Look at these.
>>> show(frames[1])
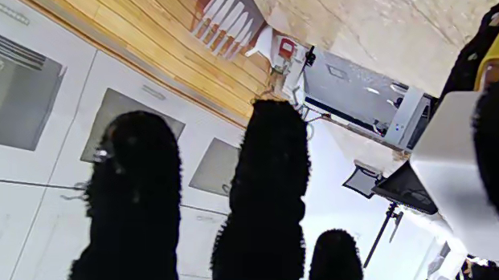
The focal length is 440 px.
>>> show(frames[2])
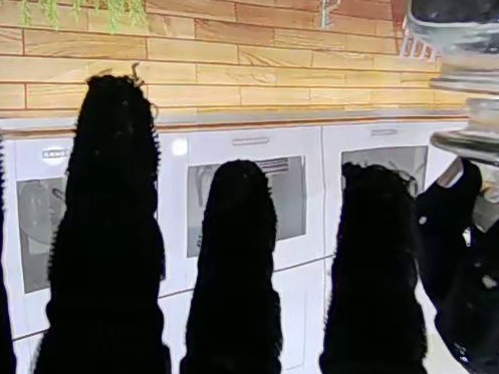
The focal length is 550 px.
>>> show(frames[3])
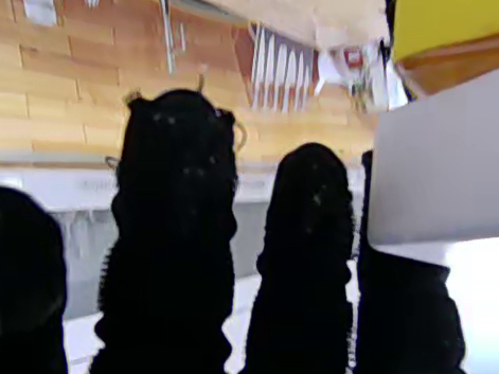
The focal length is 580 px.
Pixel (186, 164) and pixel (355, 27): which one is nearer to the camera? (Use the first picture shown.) Pixel (355, 27).
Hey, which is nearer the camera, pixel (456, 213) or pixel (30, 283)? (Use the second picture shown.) Pixel (456, 213).
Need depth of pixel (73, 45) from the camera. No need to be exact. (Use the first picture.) Around 63 centimeters.
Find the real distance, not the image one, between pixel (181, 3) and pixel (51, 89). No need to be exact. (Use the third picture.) Around 29 centimeters.
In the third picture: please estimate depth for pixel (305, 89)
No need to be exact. Around 105 centimeters.
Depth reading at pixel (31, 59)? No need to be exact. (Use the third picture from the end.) Around 57 centimeters.
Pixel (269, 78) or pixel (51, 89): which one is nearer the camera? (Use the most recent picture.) Pixel (51, 89).
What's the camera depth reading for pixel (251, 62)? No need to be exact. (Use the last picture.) Around 97 centimeters.
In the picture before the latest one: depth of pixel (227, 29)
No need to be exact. Around 71 centimeters.
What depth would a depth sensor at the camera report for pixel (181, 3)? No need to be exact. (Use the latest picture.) Around 86 centimeters.
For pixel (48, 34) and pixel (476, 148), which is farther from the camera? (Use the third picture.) Pixel (48, 34).
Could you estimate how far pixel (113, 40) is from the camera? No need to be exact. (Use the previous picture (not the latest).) Around 60 centimeters.
